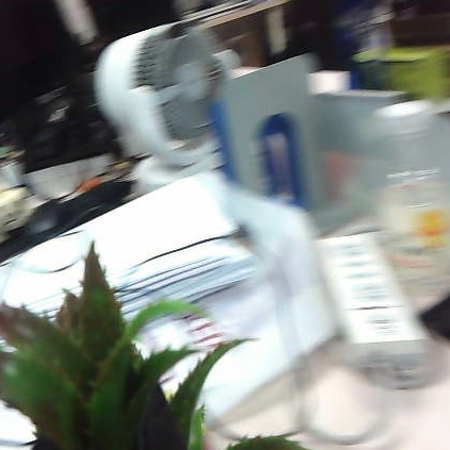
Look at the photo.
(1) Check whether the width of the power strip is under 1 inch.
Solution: No.
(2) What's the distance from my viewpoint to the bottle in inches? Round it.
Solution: 19
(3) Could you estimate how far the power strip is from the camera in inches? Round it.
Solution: 17
